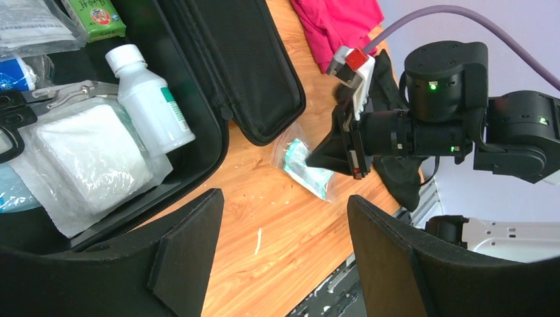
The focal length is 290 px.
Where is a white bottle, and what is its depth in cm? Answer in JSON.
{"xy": [146, 100], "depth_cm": 24.8}
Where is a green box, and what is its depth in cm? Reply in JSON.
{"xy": [94, 14], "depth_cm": 24.8}
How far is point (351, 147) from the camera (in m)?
0.356
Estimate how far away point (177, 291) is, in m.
0.090
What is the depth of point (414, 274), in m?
0.071
